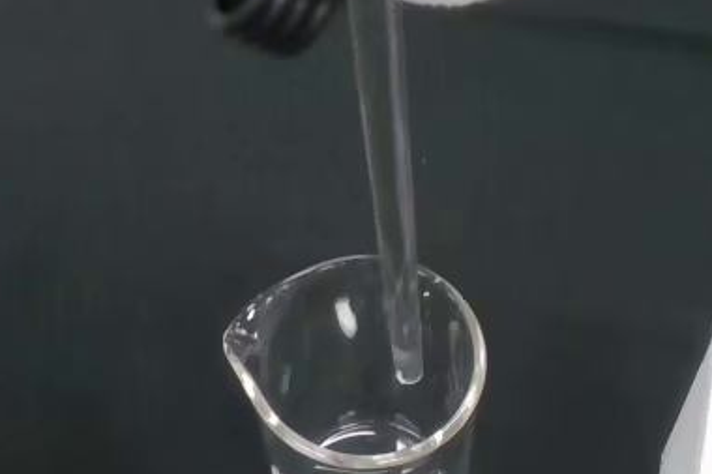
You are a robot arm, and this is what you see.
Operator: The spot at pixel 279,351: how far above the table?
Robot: 3.0 in
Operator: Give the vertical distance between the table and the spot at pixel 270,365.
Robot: 3.0 in
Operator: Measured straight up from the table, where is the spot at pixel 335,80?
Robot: 0.0 in
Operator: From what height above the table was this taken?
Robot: 14.6 in
